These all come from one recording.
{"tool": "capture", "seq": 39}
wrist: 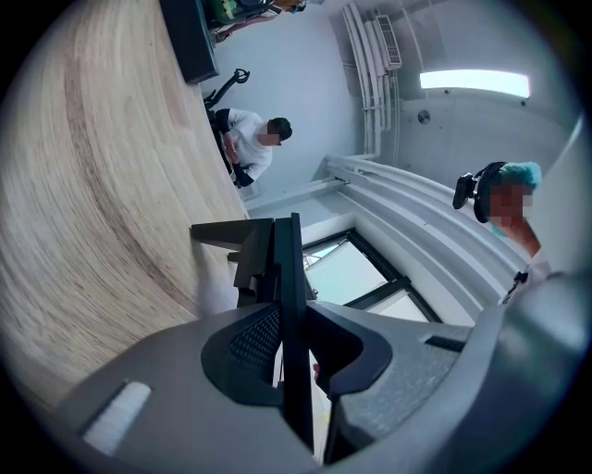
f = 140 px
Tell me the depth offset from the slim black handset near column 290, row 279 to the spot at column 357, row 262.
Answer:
1.48 metres
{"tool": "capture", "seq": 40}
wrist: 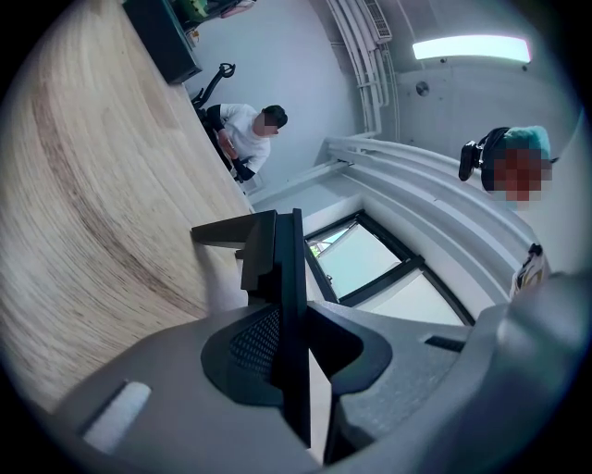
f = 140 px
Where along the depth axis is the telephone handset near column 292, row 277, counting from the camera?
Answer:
0.10 metres
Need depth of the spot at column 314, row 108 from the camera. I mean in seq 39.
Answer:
1.73 metres
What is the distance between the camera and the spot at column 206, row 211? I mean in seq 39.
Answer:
0.19 metres
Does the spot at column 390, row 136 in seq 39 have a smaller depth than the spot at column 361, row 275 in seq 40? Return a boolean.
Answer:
false
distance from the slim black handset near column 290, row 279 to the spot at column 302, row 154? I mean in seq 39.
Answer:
2.42 metres
